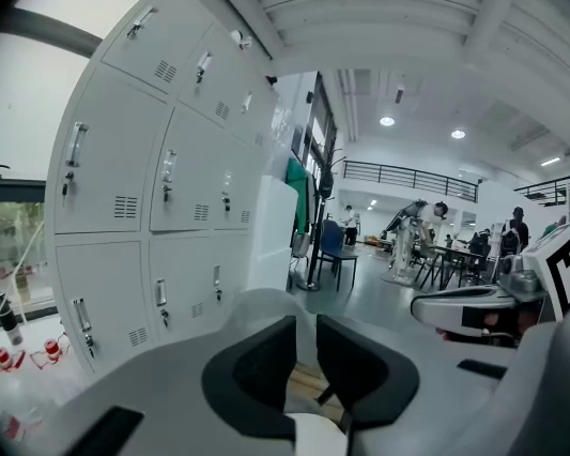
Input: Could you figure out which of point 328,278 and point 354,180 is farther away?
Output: It would be point 354,180.
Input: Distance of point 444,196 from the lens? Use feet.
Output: Roughly 13.0 feet.
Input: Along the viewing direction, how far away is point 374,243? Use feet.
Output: It's about 16.5 feet away.
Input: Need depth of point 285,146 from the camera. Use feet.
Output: About 4.3 feet.
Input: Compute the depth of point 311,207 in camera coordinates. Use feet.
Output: 6.4 feet or so.
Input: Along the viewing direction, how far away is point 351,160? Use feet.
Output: It's roughly 18.5 feet from the lens.
